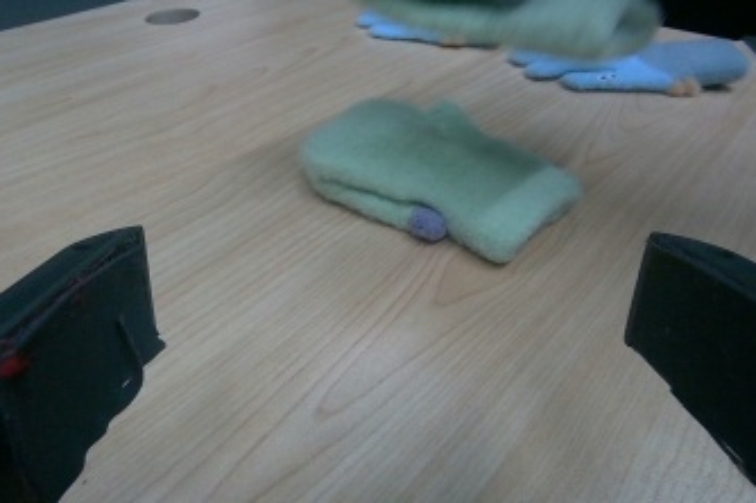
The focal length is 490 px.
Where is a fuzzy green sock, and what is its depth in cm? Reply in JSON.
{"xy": [401, 162], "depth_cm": 21.1}
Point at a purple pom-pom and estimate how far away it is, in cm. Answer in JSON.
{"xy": [426, 225], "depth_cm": 19.8}
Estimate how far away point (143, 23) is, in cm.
44.5
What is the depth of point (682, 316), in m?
0.079
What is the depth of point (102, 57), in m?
0.380
